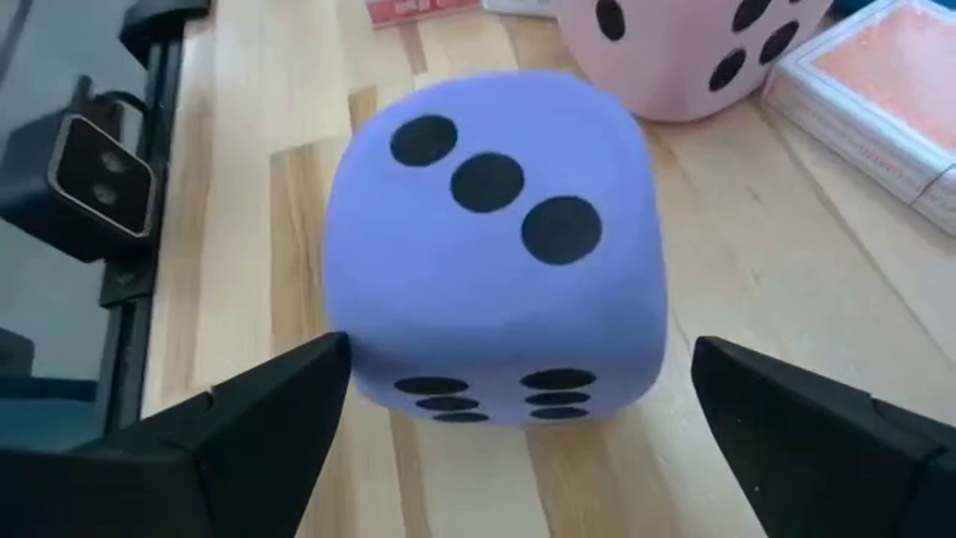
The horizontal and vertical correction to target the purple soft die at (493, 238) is 1 cm to the left and 3 cm up.
